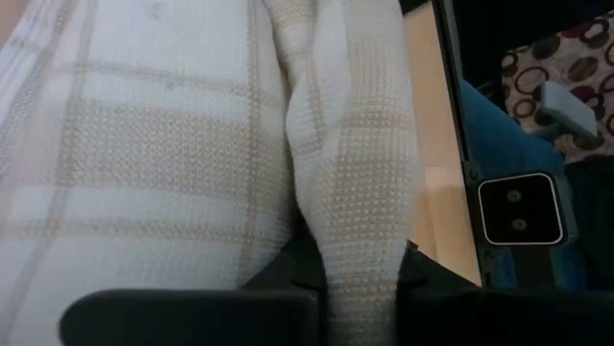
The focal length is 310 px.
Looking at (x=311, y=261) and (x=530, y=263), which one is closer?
(x=311, y=261)

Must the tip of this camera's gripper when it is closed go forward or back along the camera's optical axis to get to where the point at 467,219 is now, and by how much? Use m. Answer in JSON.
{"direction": "forward", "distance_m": 0.118}

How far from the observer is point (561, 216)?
0.186 metres

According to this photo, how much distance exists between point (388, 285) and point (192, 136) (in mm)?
68

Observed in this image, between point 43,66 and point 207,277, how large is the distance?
0.280ft

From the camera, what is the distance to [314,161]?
0.281ft

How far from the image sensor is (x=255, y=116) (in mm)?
100

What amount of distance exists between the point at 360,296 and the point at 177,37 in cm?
9.7

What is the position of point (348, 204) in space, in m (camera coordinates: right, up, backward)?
(0.009, -0.007, -0.074)

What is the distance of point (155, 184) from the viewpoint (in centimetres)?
8.8

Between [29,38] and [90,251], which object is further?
[29,38]

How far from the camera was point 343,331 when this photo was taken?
6.6 cm

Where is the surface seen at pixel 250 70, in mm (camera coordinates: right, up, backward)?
(-20, 35, -104)

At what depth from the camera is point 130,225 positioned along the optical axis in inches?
3.33

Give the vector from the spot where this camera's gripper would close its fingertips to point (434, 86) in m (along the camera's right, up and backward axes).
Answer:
(0.088, 0.089, -0.135)

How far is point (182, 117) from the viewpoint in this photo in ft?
0.307

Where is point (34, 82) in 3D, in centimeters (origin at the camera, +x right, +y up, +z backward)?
(-8.6, 2.9, -9.6)

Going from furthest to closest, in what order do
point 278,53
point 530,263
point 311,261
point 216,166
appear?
point 530,263, point 278,53, point 216,166, point 311,261

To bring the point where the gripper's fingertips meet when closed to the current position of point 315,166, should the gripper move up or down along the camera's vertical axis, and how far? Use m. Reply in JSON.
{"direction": "up", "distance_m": 0.022}

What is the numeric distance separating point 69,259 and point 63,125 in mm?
38

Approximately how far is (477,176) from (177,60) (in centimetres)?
22.6

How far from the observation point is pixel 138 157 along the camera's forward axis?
0.088 metres

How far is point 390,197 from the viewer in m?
0.073

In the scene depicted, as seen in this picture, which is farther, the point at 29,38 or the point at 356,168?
the point at 29,38

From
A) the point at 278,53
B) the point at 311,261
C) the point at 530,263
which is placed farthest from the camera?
the point at 530,263

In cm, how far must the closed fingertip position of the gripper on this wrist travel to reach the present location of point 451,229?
13.8
